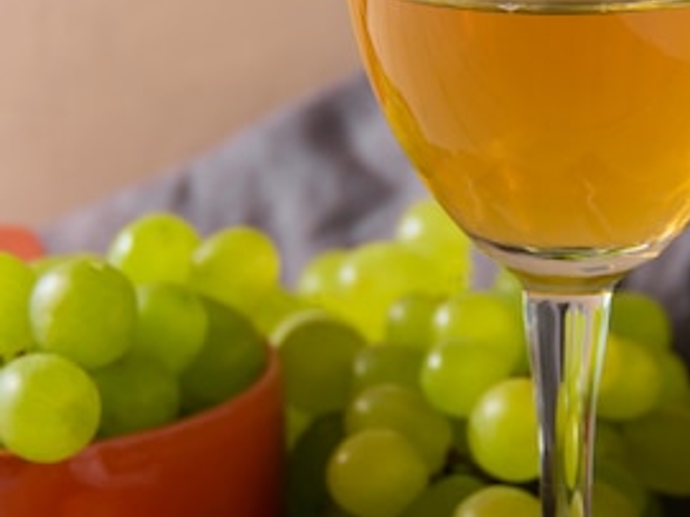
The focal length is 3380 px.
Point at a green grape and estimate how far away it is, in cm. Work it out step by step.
Position in the image: (375, 283)
Opposite edges: (322, 304), (429, 261)
Apparent size = √((429 - 322)² + (304 - 261)²) = 115 px
Physical size ≈ 2.2 cm
Distance from the camera = focal length × physical size / apparent size = 3380 × 2.2 / 115 = 64.7 cm
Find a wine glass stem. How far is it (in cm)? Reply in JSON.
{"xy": [563, 477], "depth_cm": 54.5}
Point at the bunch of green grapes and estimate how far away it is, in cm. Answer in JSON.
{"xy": [467, 436], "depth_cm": 59.9}
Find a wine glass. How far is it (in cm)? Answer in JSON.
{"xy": [566, 95], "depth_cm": 49.4}
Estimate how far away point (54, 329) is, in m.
0.560
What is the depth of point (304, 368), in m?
0.614
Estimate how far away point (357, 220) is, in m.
0.765
